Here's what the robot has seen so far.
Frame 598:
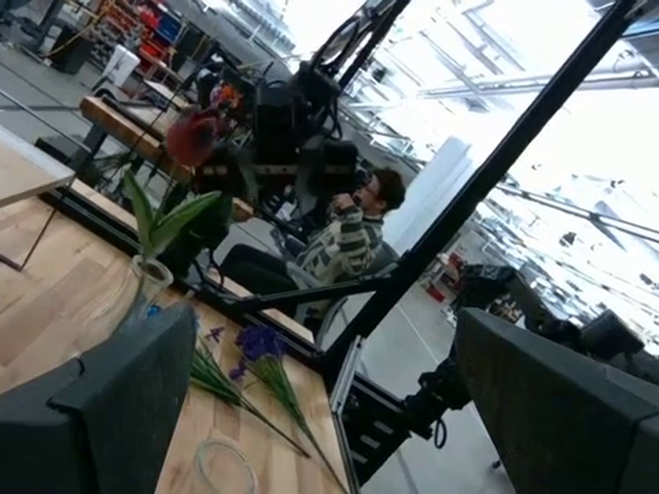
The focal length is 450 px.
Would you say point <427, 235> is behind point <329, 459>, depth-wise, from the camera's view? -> Yep
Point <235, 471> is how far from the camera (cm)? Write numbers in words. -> Fifty-one centimetres
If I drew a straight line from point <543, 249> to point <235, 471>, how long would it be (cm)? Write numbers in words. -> Four hundred eighty-six centimetres
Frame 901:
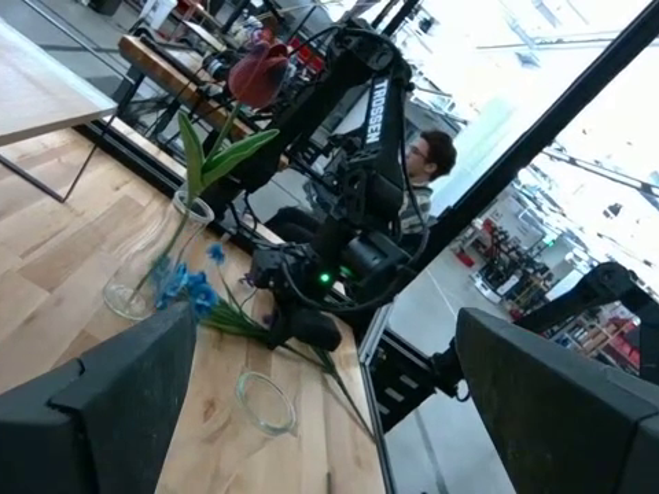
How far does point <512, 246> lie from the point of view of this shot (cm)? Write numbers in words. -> Four hundred forty-eight centimetres
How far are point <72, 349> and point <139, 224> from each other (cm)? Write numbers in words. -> Twenty-nine centimetres
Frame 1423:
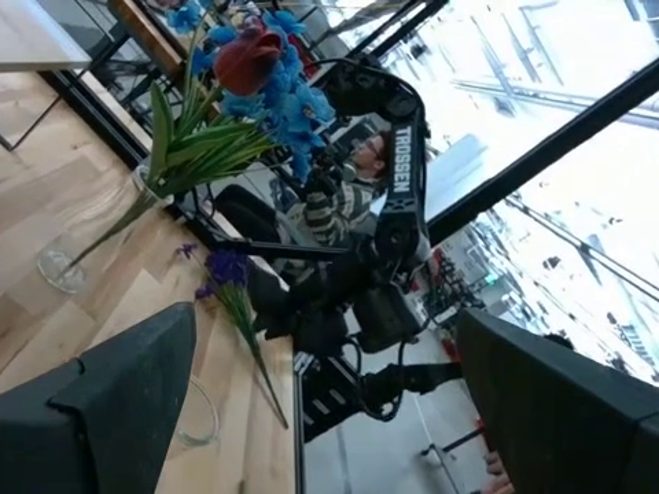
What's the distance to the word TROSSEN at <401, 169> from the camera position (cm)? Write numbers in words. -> Sixty centimetres
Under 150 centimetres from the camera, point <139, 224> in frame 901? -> Yep
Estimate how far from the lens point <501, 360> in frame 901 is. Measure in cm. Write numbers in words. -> Nine centimetres
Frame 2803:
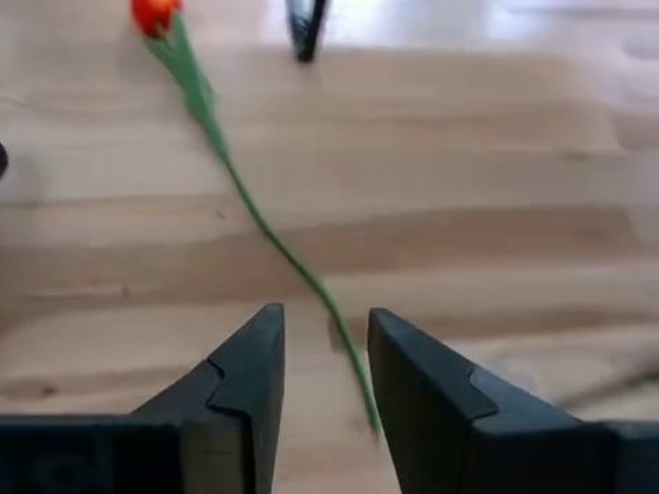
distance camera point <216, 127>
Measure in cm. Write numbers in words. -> Twenty-nine centimetres
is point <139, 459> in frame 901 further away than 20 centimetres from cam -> Nope
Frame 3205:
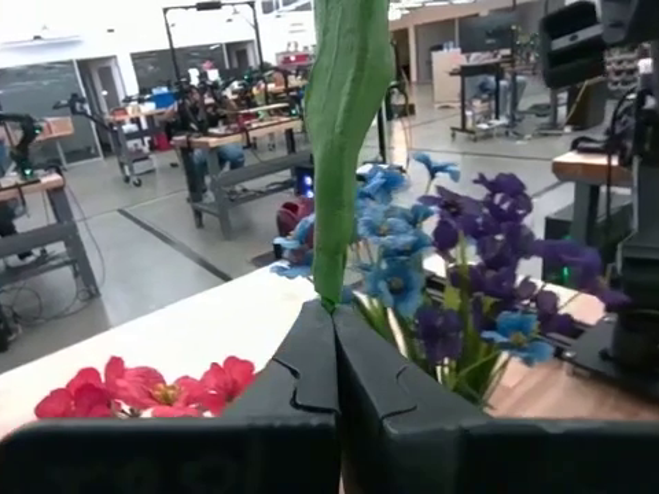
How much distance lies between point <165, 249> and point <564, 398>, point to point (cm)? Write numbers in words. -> Three hundred forty-four centimetres
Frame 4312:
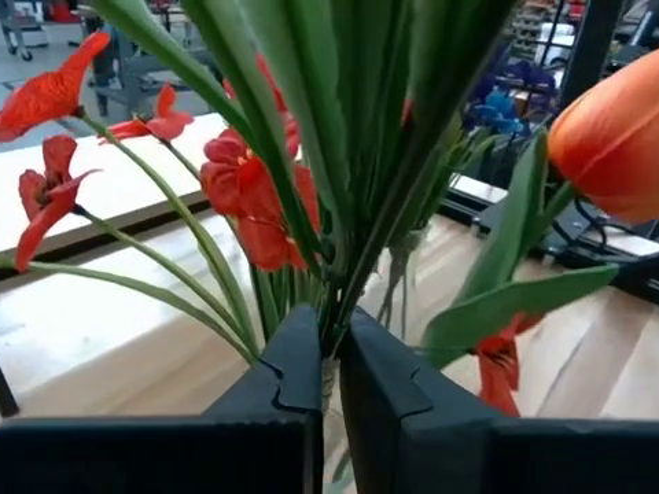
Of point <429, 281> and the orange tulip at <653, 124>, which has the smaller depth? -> The orange tulip at <653, 124>
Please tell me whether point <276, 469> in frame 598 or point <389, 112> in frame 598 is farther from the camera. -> Point <389, 112> in frame 598
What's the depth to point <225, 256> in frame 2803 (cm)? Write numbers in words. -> Twenty-six centimetres
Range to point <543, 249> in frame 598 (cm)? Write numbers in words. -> Four hundred seventy-eight centimetres
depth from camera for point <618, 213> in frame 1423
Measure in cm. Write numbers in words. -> Four hundred twenty-one centimetres
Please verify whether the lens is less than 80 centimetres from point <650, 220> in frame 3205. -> Yep
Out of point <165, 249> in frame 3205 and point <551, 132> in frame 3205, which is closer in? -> Point <165, 249> in frame 3205
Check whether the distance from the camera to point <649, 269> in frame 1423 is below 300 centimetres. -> Nope
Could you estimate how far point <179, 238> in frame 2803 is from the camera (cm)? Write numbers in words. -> Twenty-six centimetres
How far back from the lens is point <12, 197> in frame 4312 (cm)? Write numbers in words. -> Thirty-five centimetres
